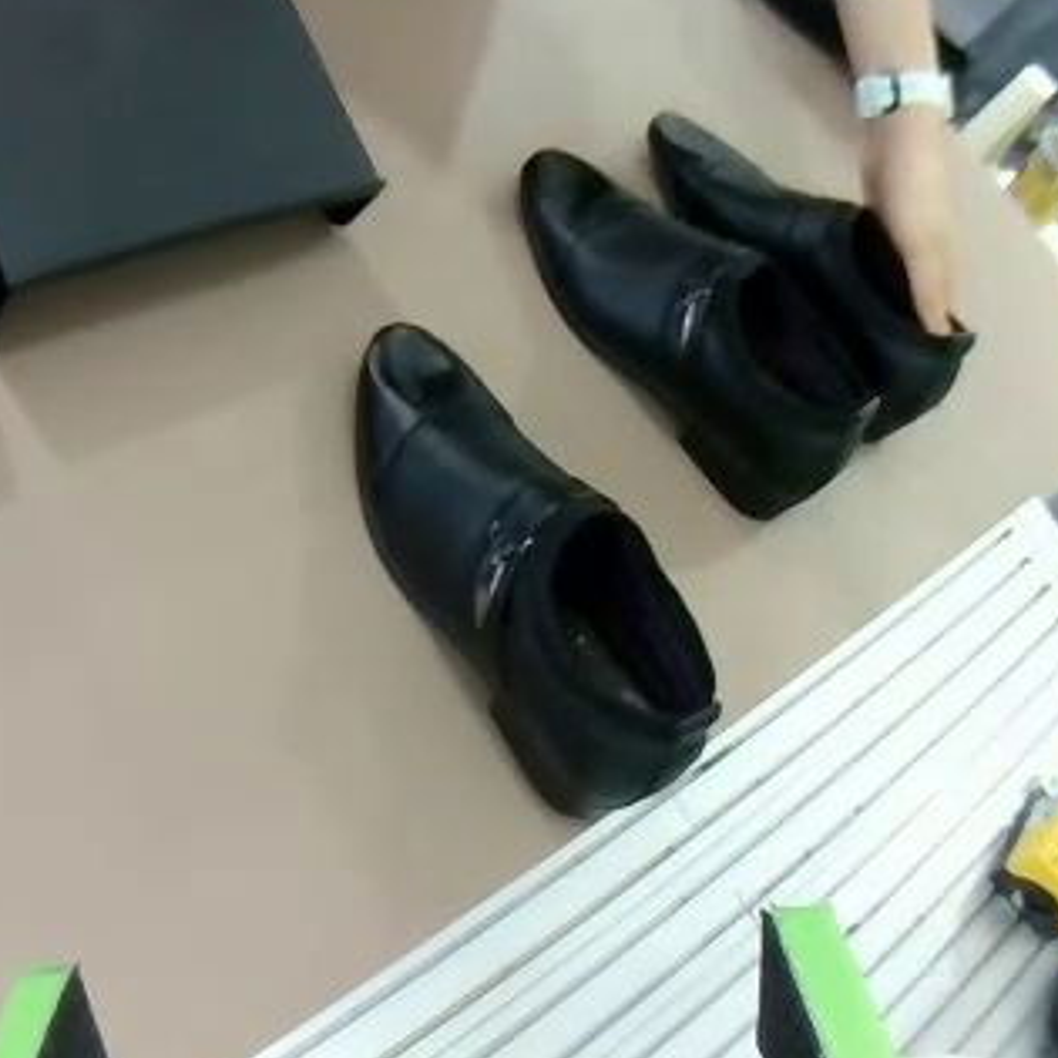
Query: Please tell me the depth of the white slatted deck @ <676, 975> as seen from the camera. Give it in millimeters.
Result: 718 mm.
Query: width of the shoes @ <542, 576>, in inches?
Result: 4.2 in.
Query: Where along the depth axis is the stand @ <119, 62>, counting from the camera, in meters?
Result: 0.562 m.
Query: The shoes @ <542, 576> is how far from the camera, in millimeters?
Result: 522 mm.
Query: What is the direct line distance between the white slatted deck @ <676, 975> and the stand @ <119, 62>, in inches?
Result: 24.0 in.
